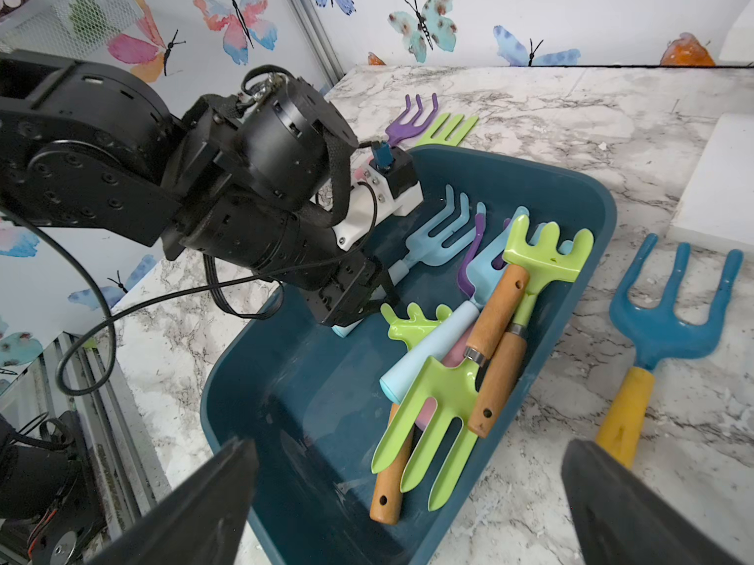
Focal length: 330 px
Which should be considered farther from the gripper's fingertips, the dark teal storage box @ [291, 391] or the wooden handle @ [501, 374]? dark teal storage box
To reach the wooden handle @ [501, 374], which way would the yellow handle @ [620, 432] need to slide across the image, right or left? left
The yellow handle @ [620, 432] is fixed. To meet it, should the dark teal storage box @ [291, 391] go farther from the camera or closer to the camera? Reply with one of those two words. closer
